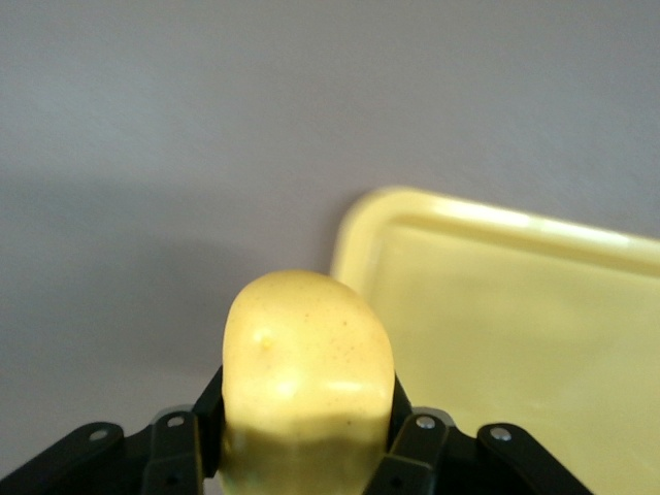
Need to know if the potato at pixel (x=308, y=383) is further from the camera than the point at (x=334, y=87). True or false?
False
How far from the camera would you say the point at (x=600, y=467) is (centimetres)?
29.0 cm
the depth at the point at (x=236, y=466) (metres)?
0.127 m
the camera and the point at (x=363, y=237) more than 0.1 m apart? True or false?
True
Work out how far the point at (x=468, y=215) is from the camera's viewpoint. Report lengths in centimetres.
26.8 cm
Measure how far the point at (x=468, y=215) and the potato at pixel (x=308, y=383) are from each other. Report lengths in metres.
0.186 m
